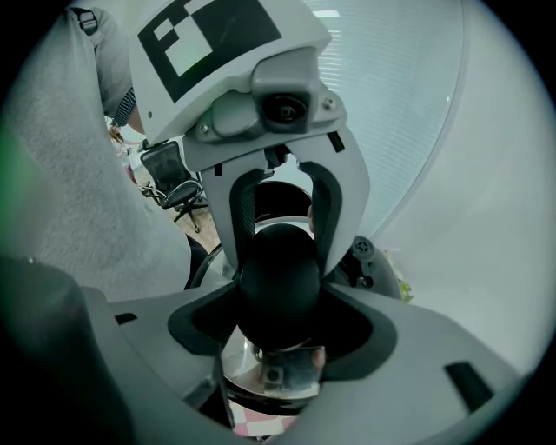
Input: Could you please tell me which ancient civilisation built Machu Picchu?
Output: Machu Picchu was built by the Inca civilisation.
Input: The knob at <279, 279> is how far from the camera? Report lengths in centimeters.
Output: 7.9
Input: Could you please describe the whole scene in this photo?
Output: A grey gripper with black finger pads is in view around a dark, rounded object, with a shiny metallic surface beneath it. A person in grey clothing stands on the left, and an office chair is visible in the background. A pale, smooth wall or panel fills much of the right side.
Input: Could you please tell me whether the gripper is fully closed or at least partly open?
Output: At least partly open
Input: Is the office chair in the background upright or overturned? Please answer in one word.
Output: Upright
